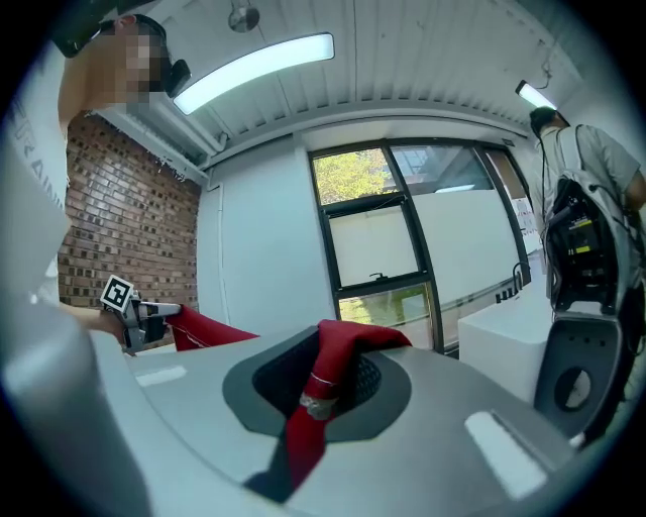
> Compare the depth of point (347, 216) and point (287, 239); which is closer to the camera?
point (287, 239)
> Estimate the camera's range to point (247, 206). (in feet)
4.5 feet
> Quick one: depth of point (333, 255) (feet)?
4.5 feet
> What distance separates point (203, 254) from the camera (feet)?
4.5 feet
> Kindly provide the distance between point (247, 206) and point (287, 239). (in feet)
1.9 feet
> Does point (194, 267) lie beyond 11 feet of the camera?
no
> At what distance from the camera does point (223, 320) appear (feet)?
4.0 feet
